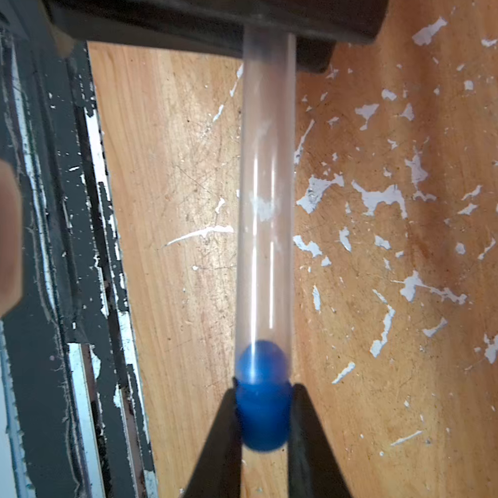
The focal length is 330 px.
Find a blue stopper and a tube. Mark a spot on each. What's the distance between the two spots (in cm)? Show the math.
Blue stopper: pixel (264, 400), depth: about 8.2 cm
Tube: pixel (268, 323), depth: about 8.7 cm
Difference in the image plane: about 1.6 cm
Depth difference = 8.7 - 8.2 = 0.5 cm
Distance = sqrt(difference in the image plane^2 + depth difference^2) = sqrt(1.6^2 + 0.5^2) = 1.7 cm
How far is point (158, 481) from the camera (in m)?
0.246
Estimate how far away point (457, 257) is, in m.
0.198
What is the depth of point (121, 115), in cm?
24.3
